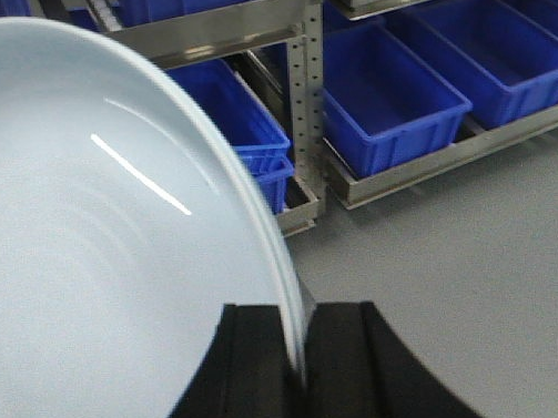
| point (408, 100) observed depth | 6 feet |
| point (503, 63) z-depth | 6 feet |
| point (132, 12) camera range | 3 feet |
| point (533, 38) distance from lens | 6 feet |
| point (414, 64) distance from viewpoint | 5 feet |
| viewer distance to point (499, 51) | 6 feet |
